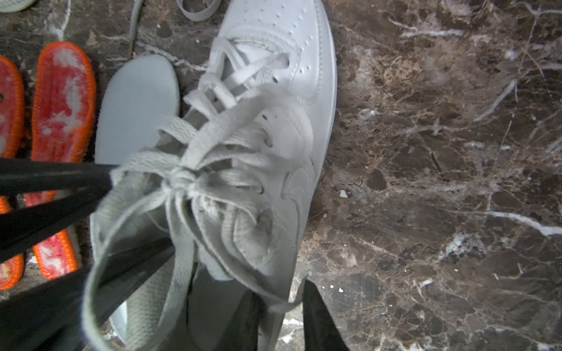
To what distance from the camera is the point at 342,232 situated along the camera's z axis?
175 mm

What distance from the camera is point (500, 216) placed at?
0.523ft

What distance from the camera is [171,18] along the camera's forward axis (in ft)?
0.654

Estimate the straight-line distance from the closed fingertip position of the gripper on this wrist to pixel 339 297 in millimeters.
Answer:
106

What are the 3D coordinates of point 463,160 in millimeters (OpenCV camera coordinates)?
(154, -15, 164)

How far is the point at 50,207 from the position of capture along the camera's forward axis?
0.096 meters

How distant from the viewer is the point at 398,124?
0.170 meters

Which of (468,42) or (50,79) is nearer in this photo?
(468,42)

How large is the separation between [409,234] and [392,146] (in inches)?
2.81

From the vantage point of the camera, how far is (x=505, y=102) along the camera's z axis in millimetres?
160

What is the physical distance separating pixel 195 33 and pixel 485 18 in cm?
25.7

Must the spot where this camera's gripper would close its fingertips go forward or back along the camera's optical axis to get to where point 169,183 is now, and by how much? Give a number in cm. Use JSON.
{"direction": "back", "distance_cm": 2.5}

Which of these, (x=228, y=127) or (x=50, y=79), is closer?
(x=228, y=127)

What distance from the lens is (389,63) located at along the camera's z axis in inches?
6.78

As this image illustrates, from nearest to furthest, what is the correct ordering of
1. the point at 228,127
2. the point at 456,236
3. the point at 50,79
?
the point at 228,127 → the point at 456,236 → the point at 50,79

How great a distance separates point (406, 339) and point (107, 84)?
14.40 inches

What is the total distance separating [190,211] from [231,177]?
19mm

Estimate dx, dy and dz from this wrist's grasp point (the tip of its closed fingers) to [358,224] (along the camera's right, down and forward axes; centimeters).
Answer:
(7.0, -1.5, 7.8)

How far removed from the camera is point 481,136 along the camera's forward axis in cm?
16.2

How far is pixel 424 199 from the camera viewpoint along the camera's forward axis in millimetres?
167

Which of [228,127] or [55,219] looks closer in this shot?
[228,127]

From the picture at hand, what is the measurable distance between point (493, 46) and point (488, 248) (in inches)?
6.10

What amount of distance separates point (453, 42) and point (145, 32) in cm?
28.8

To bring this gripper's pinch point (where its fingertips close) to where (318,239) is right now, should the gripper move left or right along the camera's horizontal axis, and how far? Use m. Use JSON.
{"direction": "right", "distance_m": 0.036}

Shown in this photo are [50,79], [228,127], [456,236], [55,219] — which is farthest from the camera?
[50,79]

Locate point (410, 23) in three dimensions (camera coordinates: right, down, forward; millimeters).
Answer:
(115, -127, 170)

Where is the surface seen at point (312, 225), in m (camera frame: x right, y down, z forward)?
(0.031, 0.038, 0.178)
